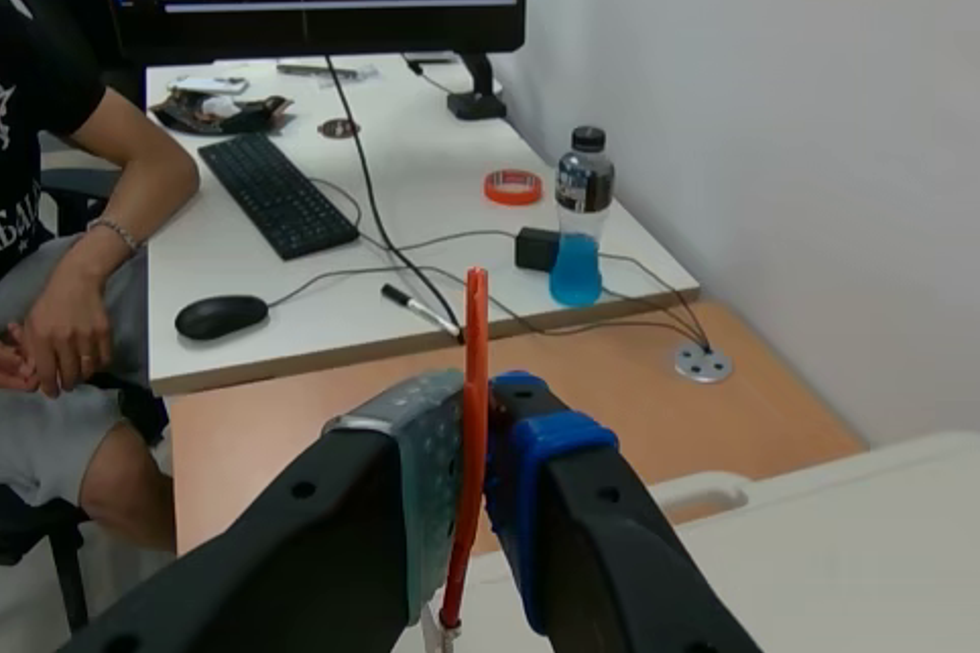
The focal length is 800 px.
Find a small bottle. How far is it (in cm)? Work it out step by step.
Position in the image: (588, 175)
Edges: (578, 306), (589, 127)
Size in the image = √((589 - 578)² + (306 - 127)²) = 179 px
Physical size ≈ 22.3 cm
Distance from the camera = focal length × physical size / size in the image = 800 × 22.3 / 179 = 99.7 cm
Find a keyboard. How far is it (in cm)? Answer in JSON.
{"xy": [281, 200], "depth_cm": 115.2}
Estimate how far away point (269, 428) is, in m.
0.82
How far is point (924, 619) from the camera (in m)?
0.43
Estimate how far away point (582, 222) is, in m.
0.96
